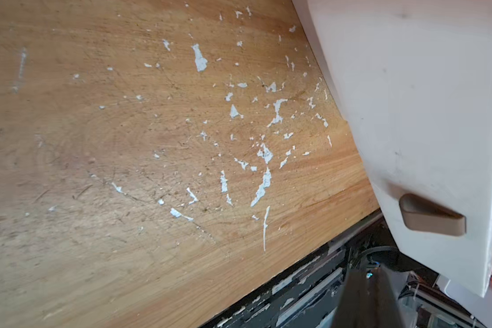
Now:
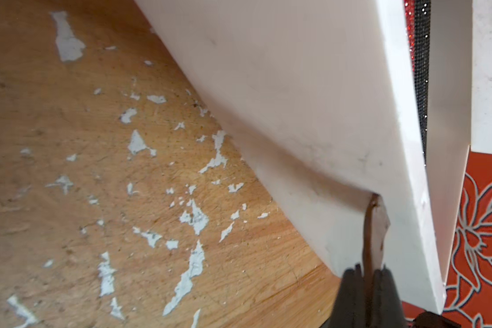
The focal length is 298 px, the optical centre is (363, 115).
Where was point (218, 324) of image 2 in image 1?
[279, 216]
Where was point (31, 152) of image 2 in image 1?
[190, 120]
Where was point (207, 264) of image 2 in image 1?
[273, 181]
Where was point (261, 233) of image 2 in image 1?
[305, 165]
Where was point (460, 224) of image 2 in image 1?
hidden
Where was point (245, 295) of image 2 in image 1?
[295, 202]
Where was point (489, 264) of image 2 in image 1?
out of view
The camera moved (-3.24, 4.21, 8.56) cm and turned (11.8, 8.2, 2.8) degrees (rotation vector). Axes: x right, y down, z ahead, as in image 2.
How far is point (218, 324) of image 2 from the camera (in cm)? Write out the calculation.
Same point in image 1: (279, 216)
Lens distortion: small, but non-square pixels can throw off triangulation
Depth by eye ≈ 20.9 cm
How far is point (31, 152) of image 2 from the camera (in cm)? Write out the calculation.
Same point in image 1: (190, 120)
Lens distortion: small
Without the rotation = (190, 120) rotated by (-11.8, -8.2, -2.8) degrees = (123, 197)
Parallax in x = 123 − 31 = 92 px
Pixels from centre = 123 − 363 = -240 px
Depth = (focal length × move right − pixels from centre × move ahead) ÷ parallax = (298 × (-3.24) − (-240) × 8.56) ÷ 92 = (-965.52 − (-2054.4)) ÷ 92 = 1088.88 ÷ 92 = 11.8 cm
